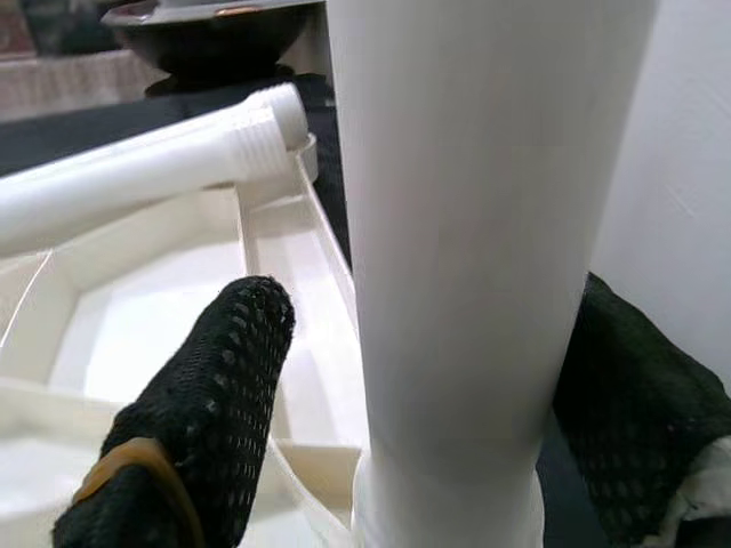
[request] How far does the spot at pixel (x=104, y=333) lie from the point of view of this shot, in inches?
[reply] Close to 10 in.
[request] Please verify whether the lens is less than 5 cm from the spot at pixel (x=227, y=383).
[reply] No.
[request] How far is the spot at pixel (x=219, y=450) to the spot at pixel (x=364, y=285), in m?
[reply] My estimate is 0.03 m.
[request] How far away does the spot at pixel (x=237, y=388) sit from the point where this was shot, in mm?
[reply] 66 mm from the camera.
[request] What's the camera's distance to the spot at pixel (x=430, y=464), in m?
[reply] Maybe 0.08 m.
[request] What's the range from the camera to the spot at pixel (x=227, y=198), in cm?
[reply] Its depth is about 32 cm.
